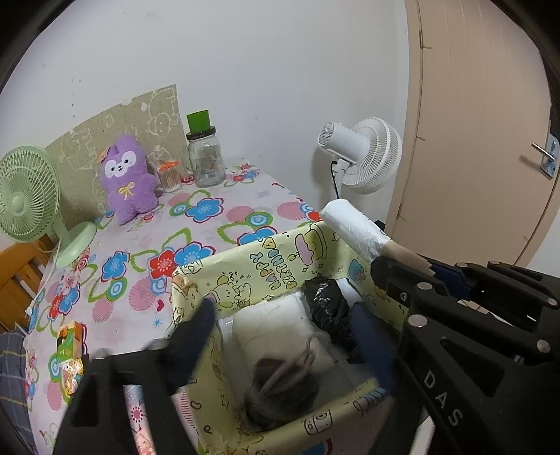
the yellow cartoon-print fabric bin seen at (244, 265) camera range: 0.189 metres
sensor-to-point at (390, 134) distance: 0.544 metres
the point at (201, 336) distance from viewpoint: 0.084 metres
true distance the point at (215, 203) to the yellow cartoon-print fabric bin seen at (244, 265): 0.288 metres
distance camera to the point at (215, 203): 0.434 metres
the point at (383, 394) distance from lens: 0.090 metres
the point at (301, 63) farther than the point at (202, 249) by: 0.188 metres
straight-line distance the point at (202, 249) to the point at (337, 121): 0.719 metres
